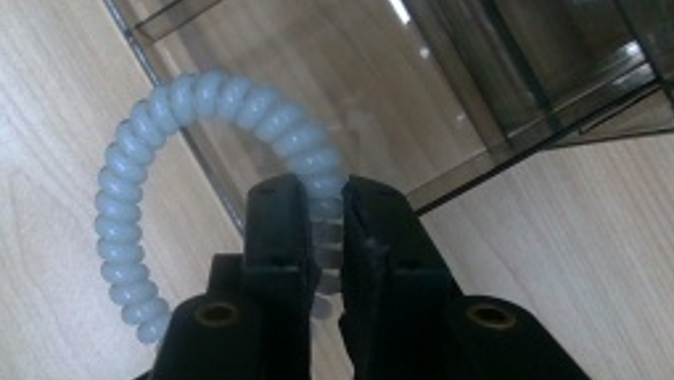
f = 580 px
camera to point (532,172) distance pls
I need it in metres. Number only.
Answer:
0.202
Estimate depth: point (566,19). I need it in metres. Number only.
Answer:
0.202
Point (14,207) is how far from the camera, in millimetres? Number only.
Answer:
171
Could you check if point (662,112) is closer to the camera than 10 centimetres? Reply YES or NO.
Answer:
NO
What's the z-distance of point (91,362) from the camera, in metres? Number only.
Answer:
0.176
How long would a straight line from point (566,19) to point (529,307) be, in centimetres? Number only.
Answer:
9.7
